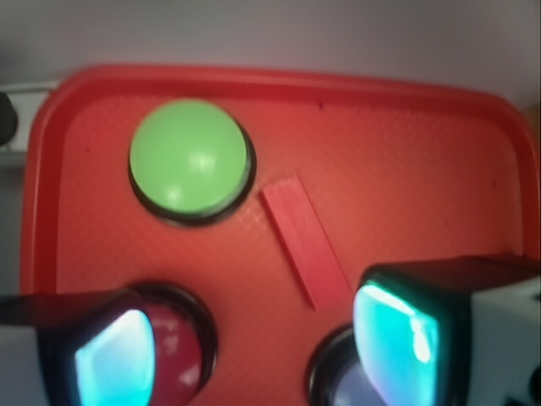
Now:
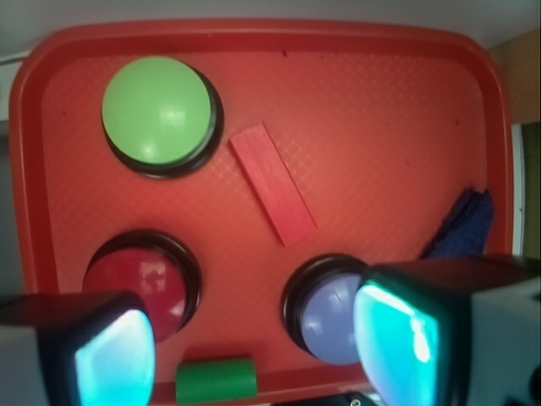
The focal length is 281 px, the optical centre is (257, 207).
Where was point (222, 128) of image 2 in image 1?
[254, 178]
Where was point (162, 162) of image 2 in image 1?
[186, 210]
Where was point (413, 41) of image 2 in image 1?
[450, 100]
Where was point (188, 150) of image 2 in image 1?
[216, 198]
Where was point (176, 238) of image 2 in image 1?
[193, 293]
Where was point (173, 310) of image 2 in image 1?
[183, 377]
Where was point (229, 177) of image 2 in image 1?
[257, 229]
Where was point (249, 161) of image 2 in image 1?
[281, 214]
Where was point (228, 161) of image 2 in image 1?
[257, 213]
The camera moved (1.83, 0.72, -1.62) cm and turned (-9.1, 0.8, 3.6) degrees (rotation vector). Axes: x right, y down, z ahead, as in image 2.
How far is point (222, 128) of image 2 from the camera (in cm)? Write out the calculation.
Same point in image 1: (254, 178)
Lens distortion: small
With the camera's turn undone = (254, 178) rotated by (9.1, -0.8, -3.6) degrees = (247, 132)
Shift in x = 247 − 222 = 25 px
Pixels from centre = 247 − 257 = -10 px
Depth = (focal length × move right − pixels from centre × move ahead) / shift = (281 × 1.83 − (-10) × (-1.62)) / 25 = (514.23 − 16.2) / 25 = 498.03 / 25 = 19.9 cm
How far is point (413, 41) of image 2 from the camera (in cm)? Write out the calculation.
Same point in image 1: (450, 100)
Lens distortion: too large to triangulate
Depth by eye ≈ 21.2 cm
